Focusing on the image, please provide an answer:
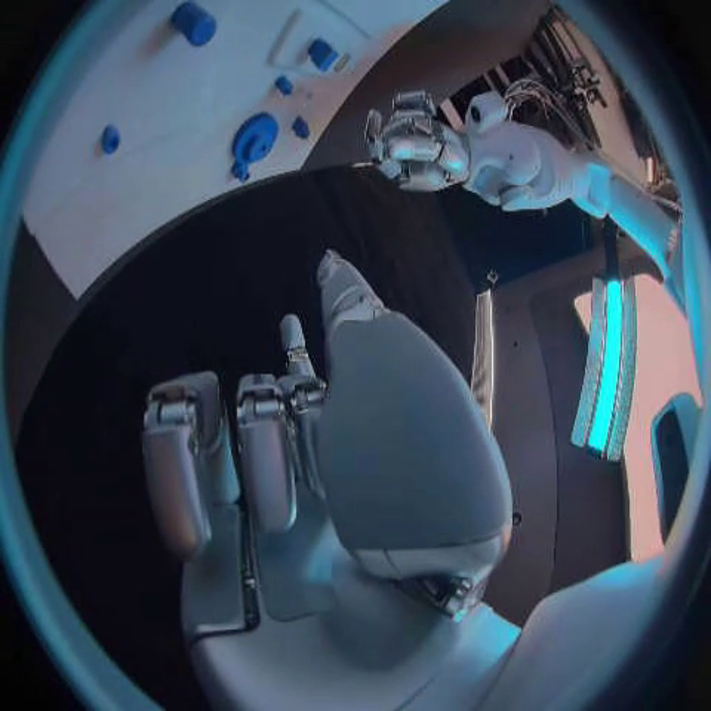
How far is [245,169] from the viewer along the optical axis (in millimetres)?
192

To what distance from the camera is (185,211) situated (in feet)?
0.580

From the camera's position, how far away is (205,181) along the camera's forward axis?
0.546 feet

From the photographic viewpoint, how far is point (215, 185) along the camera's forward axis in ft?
0.618

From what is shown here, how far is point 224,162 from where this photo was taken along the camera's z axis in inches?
6.57

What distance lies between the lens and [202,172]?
0.152 m

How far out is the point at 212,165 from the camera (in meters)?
0.156

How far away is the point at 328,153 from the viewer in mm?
335
